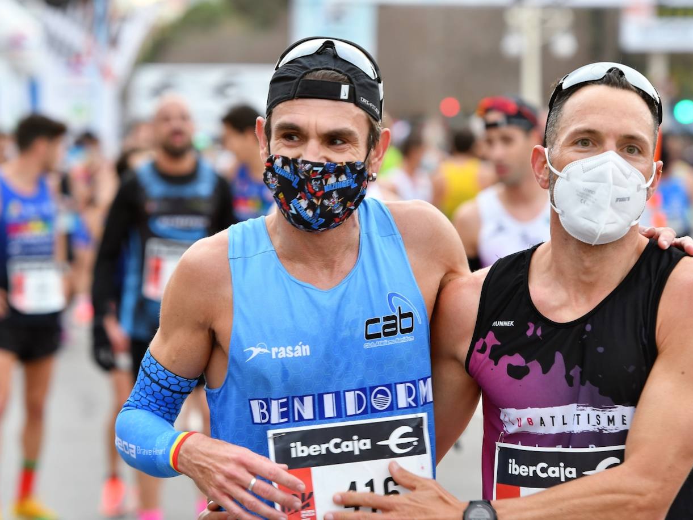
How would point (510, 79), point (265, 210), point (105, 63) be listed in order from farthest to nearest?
point (510, 79) → point (105, 63) → point (265, 210)

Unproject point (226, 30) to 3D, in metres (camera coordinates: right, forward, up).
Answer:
(-6.80, 58.52, 13.04)

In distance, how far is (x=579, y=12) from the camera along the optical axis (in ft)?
159

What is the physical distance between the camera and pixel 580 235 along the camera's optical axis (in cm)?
254

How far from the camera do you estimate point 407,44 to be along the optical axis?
2009 inches

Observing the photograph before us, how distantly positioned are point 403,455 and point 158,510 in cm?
320

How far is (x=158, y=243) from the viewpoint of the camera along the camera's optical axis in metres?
5.94

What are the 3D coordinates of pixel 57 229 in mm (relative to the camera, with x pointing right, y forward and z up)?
(-2000, 7117, 214)

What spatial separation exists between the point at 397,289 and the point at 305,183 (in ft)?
1.25

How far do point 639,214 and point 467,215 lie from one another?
3505 millimetres

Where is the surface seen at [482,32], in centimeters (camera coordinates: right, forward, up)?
(672, 5086, 1121)

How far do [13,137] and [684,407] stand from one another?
5.68 metres

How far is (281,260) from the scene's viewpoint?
9.12 feet

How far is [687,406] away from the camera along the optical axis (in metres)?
2.38

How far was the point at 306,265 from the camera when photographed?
2769 mm

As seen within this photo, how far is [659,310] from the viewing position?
2.47 metres

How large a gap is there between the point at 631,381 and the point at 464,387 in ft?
1.62

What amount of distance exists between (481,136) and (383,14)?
152 feet

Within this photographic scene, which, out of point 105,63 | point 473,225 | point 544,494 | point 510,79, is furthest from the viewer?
point 510,79

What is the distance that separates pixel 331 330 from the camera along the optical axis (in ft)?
8.75

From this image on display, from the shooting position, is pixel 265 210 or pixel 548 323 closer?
pixel 548 323

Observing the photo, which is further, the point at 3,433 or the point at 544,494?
the point at 3,433

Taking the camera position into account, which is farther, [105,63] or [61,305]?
[105,63]
